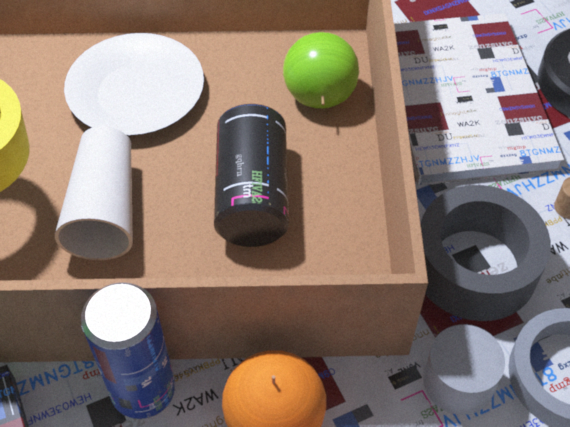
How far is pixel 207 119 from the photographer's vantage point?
2.920 ft

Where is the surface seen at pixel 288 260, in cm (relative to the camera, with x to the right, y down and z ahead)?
(0.3, 4.2, 79.4)

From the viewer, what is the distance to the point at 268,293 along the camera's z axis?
0.653 meters

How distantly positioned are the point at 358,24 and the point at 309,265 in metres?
0.310

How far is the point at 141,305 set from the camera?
61.8cm

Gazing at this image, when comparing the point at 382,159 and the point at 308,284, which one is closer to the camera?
the point at 308,284

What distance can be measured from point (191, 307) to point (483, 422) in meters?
0.254

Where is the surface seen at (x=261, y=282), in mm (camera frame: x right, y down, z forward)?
(-18, 50, 645)

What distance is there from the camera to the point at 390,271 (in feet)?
2.582

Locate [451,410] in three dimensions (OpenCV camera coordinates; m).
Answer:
(0.134, 0.160, 0.710)

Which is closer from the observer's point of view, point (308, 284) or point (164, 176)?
point (308, 284)

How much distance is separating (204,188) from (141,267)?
10.3 cm

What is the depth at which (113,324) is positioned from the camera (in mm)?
610

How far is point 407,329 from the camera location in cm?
70.5

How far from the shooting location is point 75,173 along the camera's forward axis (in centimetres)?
78.2

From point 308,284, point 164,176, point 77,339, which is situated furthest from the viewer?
point 164,176

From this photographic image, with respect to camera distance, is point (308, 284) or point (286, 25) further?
point (286, 25)

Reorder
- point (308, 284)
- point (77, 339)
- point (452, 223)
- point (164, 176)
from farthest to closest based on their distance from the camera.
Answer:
point (164, 176) > point (452, 223) > point (77, 339) > point (308, 284)

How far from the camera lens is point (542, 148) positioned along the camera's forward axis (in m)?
0.850

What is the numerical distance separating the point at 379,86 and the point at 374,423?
1.073ft

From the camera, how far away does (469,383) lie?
26.79 inches

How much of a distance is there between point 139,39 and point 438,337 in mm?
459

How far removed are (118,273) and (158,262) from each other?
3.7cm
